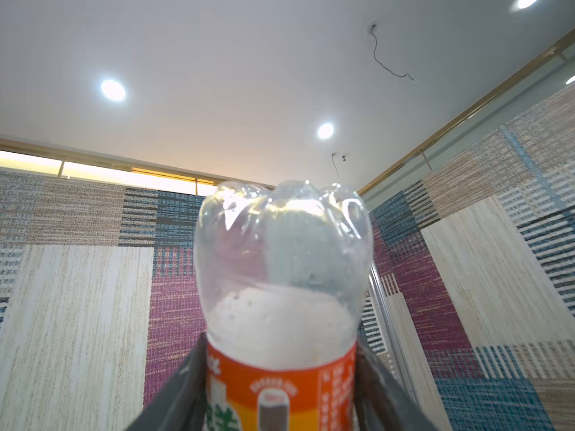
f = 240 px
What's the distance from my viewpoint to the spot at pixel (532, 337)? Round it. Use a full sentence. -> The spot at pixel (532, 337) sits 54 cm from the camera.
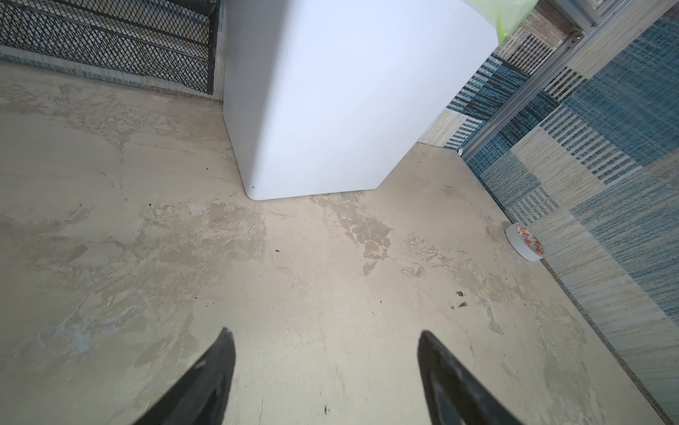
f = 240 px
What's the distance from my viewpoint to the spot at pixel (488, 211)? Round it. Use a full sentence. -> The spot at pixel (488, 211) sits 63 cm from the camera.
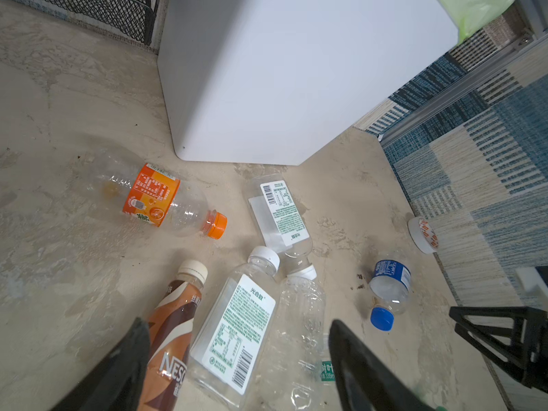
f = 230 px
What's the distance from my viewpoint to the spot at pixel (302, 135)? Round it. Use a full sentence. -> The spot at pixel (302, 135) sits 38 cm from the camera.
